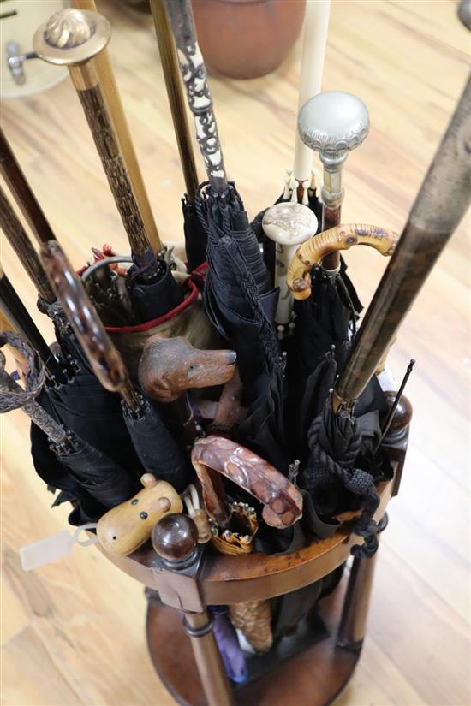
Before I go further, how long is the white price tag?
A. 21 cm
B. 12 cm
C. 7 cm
C
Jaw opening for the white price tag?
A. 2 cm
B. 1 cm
A
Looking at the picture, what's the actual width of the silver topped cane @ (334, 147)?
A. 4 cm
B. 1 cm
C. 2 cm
A
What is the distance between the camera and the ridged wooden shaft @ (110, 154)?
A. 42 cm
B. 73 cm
B
